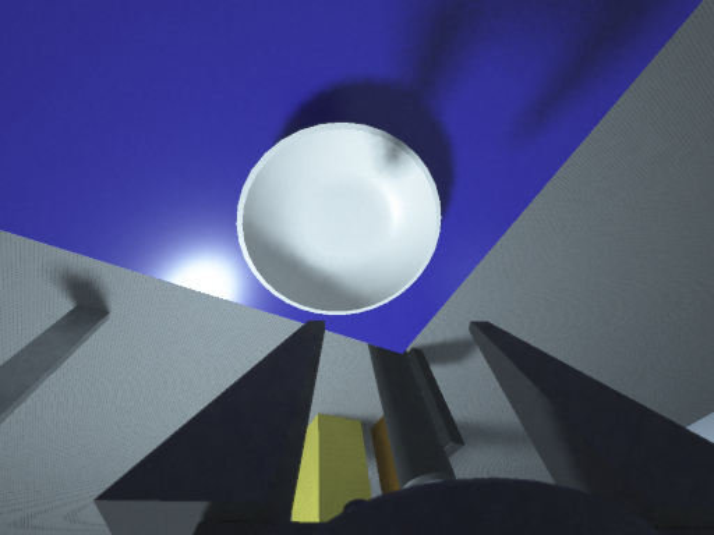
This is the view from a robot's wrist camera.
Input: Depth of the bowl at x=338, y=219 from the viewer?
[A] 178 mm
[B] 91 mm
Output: [A]
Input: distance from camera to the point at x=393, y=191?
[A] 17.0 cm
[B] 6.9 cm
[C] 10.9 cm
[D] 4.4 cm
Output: [A]
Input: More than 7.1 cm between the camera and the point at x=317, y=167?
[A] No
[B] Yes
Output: [B]
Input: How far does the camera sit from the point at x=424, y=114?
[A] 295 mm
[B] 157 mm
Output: [B]
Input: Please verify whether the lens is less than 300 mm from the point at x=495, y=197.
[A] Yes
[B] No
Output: [A]
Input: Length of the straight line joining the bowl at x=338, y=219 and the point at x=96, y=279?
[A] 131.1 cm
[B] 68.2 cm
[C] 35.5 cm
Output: [A]
